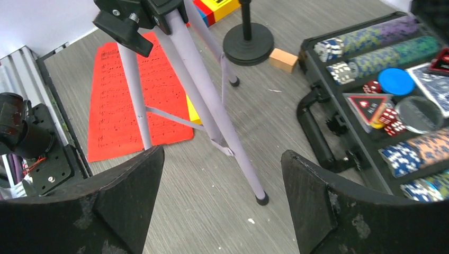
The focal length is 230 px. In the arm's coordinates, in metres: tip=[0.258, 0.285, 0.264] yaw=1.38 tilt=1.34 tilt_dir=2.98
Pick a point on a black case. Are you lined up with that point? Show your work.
Black case: at (362, 143)
Where the gripper would land, going straight down: (242, 204)
Gap right in the image ≈ 0.179 m
Gap up in the image ≈ 0.074 m
Image right, in the arm's axes = (cos(yaw), sin(yaw)) = (cos(1.38), sin(1.38)) = (0.190, 0.982)
Image up, in the arm's axes = (-sin(yaw), cos(yaw)) = (-0.982, 0.190)
Move = gap right · image right + gap up · image up = 0.179 · (0.190, 0.982) + 0.074 · (-0.982, 0.190) = (-0.039, 0.190) m
New position = tip + move = (0.258, 0.285) + (-0.039, 0.190) = (0.219, 0.475) m
Distance to move = √((-0.039)² + 0.190²) = 0.194 m
Lined up (within 0.02 m)? 0.194 ≥ 0.02, so no
